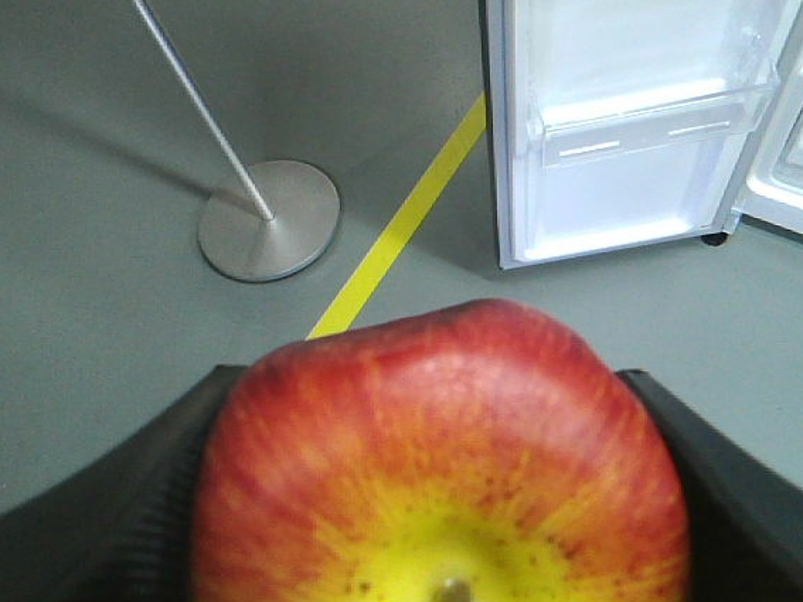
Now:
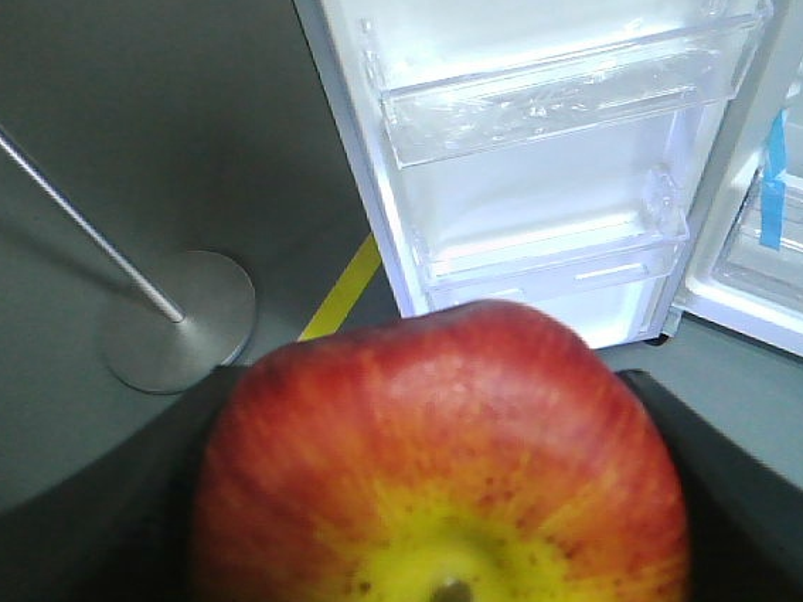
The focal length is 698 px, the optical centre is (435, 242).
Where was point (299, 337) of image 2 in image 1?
[378, 239]
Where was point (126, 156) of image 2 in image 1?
[210, 81]
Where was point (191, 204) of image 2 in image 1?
[274, 123]
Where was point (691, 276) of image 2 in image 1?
[753, 175]
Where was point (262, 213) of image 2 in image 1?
[341, 130]
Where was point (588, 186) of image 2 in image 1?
[684, 48]
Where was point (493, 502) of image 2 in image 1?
moved
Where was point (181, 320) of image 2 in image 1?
[272, 219]
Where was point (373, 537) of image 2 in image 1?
moved
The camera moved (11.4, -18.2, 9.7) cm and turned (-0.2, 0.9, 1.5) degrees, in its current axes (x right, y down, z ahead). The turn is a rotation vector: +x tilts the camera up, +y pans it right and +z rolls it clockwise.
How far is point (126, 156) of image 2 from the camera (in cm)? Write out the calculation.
Same point in image 1: (210, 81)
Lens distortion: small
Without the rotation = (210, 81) rotated by (0.2, -0.9, -1.5) degrees = (193, 84)
Shift in y = 84 - 156 = -72 px
Pixels from centre = 84 - 242 = -158 px
Depth = (focal length × move down - pixels from centre × move ahead) / shift = (698 × (-18.2) - (-158) × 9.7) / (-72) = (-12703.6 - (-1532.6)) / (-72) = -11171 / (-72) = 155.2 cm
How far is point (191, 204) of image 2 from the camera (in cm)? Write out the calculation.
Same point in image 1: (274, 123)
Lens distortion: small
Without the rotation = (274, 123) rotated by (0.2, -0.9, -1.5) degrees = (259, 124)
Shift in y = 124 - 204 = -80 px
Pixels from centre = 124 - 242 = -118 px
Depth = (focal length × move down - pixels from centre × move ahead) / shift = (698 × (-18.2) - (-118) × 9.7) / (-80) = (-12703.6 - (-1144.6)) / (-80) = -11559 / (-80) = 144.5 cm
